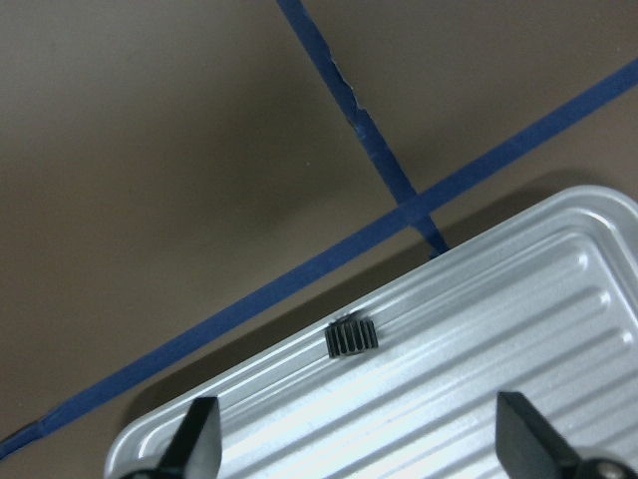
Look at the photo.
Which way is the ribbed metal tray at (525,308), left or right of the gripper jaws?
From what I can see, right.

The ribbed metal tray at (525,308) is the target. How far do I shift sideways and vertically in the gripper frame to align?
Shift 7.9 cm right and 2.2 cm up.

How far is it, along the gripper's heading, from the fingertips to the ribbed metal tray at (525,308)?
Roughly 4.9 cm.

